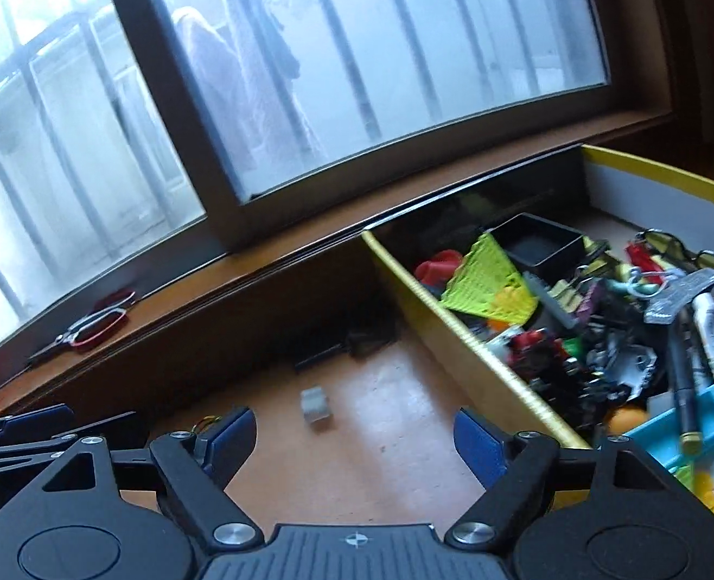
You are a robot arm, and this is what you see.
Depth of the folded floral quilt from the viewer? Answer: Not in view
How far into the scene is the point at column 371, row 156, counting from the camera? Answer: 49.6 centimeters
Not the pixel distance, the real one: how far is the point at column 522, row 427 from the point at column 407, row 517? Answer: 10.6 centimeters
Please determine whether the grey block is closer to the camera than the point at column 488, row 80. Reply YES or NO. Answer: YES
